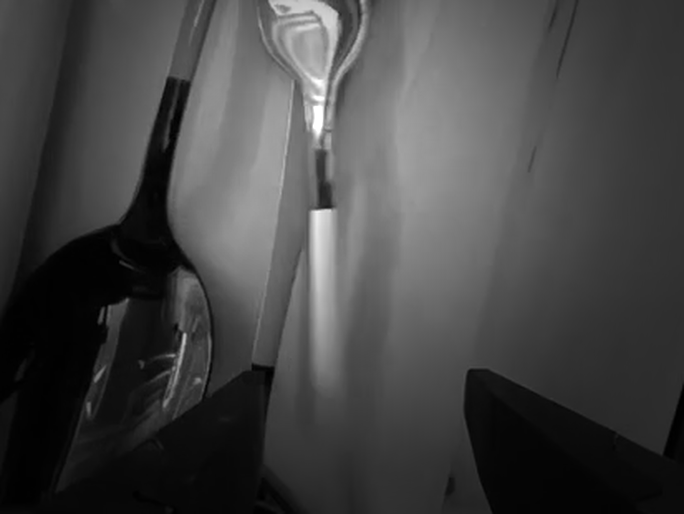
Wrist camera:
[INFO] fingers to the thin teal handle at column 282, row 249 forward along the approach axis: 14 millimeters
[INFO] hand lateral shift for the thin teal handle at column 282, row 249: left 18 millimeters
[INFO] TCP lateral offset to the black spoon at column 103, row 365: left 56 millimeters
